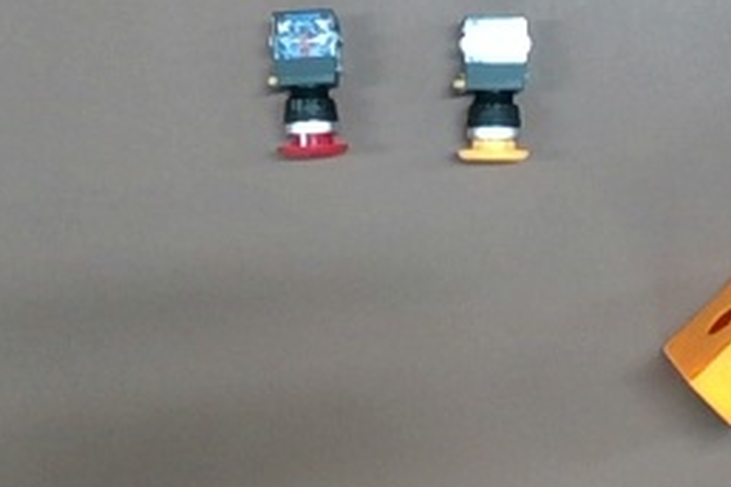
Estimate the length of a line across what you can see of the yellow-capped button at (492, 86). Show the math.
Physical span ≈ 7.8 cm
Opposite edges: (490, 163), (494, 16)
Apparent span = √((494 - 490)² + (163 - 16)²) = 147 px
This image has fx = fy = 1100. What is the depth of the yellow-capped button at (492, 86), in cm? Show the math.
Depth = focal length · physical span / apparent span = 1100 · 7.8 / 147 = 58.4 cm
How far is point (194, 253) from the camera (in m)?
0.625
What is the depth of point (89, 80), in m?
0.613
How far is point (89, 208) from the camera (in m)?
0.623
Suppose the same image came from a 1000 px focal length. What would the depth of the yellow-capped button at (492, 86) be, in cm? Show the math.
Depth = focal length · physical span / apparent span = 1000 · 7.8 / 147 = 53.1 cm
